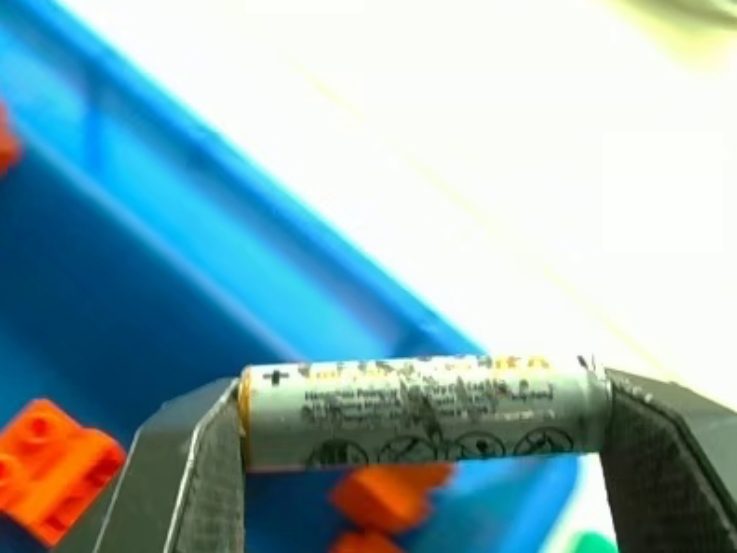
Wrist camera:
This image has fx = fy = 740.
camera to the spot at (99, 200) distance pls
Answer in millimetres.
237 millimetres

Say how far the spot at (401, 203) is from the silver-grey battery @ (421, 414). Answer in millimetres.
195 millimetres

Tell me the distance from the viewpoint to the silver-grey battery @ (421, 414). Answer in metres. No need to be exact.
0.09 metres

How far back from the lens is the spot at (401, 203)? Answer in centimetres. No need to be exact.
28 centimetres

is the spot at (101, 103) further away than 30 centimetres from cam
Nope

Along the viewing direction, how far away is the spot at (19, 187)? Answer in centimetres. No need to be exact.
23 centimetres

